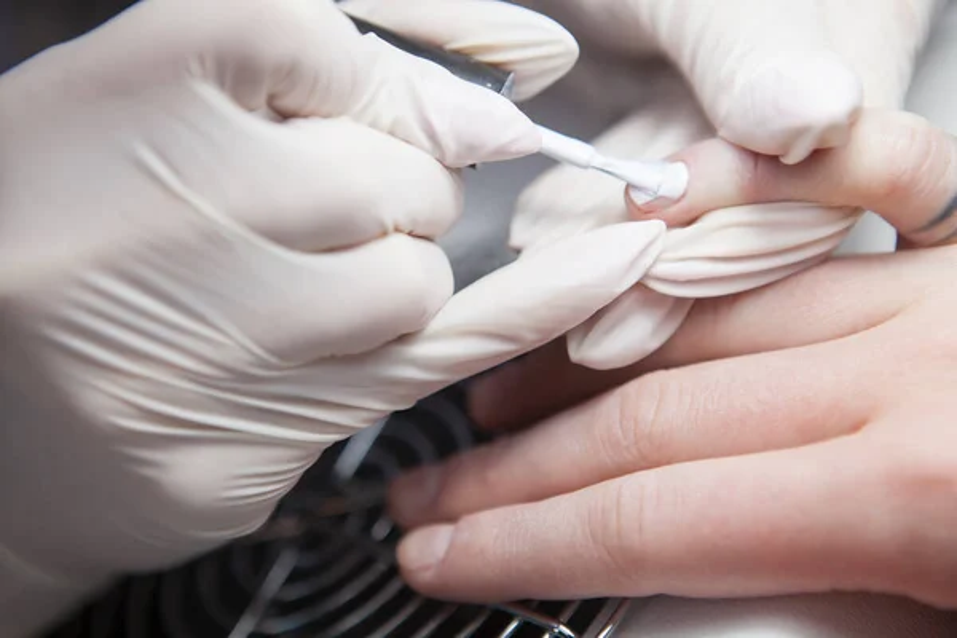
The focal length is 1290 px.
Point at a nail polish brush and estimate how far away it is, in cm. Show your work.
Location: (551, 141)
Endpoints: (350, 16), (678, 195)
Size in pixels = √((678 − 350)² + (195 − 16)²) = 374 px
Actual size ≈ 6.3 cm
Distance from the camera = focal length × actual size / size in pixels = 1290 × 6.3 / 374 = 21.7 cm
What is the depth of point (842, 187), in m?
0.209
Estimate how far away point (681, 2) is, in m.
0.233
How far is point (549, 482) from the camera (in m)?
0.241
